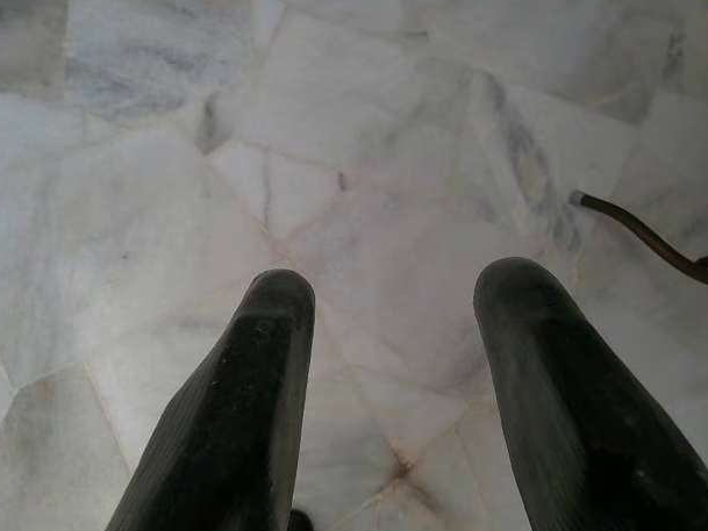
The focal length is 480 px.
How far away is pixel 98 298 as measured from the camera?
0.667 meters

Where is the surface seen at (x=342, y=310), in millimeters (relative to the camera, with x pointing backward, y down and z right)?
(-699, 67, -17)

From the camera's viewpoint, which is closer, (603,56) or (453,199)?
(453,199)

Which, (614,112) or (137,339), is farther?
(614,112)

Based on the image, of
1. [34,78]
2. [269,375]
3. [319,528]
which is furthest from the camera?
[34,78]

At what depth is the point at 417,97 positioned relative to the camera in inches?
33.31

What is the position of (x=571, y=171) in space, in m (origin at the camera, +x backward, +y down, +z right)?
(-0.838, -0.169, 0.390)

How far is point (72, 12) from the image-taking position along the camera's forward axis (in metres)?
0.809

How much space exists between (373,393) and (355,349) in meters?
0.067

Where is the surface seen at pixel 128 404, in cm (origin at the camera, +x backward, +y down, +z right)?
(-63.0, 18.5, -29.8)

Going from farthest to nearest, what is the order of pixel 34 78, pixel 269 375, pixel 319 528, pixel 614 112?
pixel 614 112 > pixel 34 78 > pixel 319 528 > pixel 269 375

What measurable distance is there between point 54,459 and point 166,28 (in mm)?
691

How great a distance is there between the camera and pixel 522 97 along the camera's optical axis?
0.871 metres

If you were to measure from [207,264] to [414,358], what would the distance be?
0.332 meters

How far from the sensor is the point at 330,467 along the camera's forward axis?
632mm

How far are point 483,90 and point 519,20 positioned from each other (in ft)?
0.638

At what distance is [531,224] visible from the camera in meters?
0.796

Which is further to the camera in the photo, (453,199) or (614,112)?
(614,112)

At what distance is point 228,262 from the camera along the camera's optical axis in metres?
0.700

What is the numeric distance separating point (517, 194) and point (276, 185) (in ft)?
1.341

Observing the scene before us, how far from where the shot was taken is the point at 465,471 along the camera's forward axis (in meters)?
0.652

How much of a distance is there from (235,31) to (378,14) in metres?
0.268

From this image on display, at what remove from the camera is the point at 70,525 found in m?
0.585
